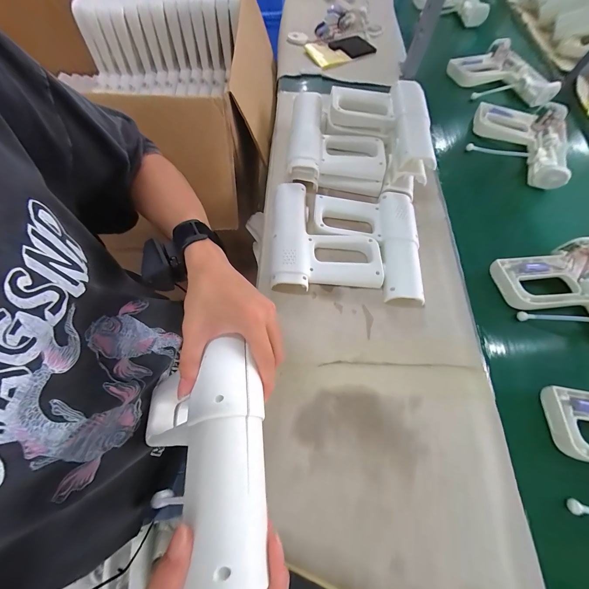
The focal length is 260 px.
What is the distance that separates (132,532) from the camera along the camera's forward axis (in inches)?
12.71

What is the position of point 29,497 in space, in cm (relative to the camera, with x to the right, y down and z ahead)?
(-20.8, 15.9, 20.5)

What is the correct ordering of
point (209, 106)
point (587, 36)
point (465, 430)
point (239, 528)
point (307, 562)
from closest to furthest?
point (239, 528) → point (307, 562) → point (465, 430) → point (209, 106) → point (587, 36)

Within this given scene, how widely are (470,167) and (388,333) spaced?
0.504 meters

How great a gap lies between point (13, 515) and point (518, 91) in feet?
3.629

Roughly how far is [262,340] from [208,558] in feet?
0.493

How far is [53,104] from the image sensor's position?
235 mm

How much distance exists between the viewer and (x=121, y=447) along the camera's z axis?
0.303 metres

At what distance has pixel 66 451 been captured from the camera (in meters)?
0.229

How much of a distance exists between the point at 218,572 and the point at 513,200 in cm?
74.1

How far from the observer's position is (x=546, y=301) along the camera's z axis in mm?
410

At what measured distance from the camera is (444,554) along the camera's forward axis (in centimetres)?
28.7

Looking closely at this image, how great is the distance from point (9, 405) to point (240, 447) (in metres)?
0.169

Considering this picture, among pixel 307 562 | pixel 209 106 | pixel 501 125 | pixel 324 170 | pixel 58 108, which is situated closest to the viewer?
pixel 58 108

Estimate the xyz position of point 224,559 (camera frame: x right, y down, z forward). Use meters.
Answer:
(-0.044, 0.165, 0.163)

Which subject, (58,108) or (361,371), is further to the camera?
(361,371)

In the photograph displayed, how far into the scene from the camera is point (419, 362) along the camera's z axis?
1.246 feet

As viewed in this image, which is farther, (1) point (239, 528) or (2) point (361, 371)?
(2) point (361, 371)

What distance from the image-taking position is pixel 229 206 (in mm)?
510

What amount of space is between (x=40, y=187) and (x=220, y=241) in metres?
0.153

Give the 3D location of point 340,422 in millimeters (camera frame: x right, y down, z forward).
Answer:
(62, 172, 350)

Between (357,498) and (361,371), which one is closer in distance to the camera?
(357,498)

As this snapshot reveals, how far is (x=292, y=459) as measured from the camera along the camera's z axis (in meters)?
0.326
